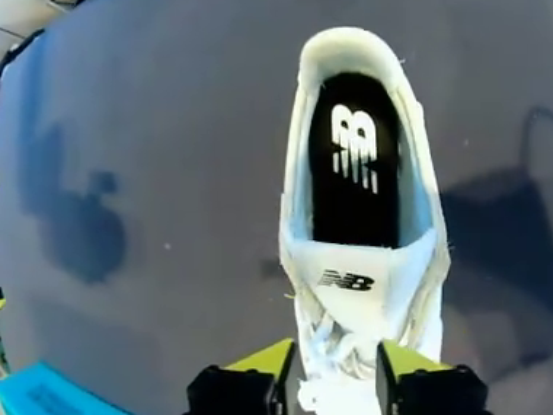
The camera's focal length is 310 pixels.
The range from the camera to the spot at pixel (536, 101) is 7.1 inches.
Of the spot at pixel (457, 220) and the spot at pixel (198, 15), the one farther from the camera is the spot at pixel (198, 15).
The front-to-back separation from the spot at pixel (448, 114) back to the spot at pixel (150, 35) is 4.0 inches.
The depth of the spot at pixel (237, 246) is 10.5 inches.
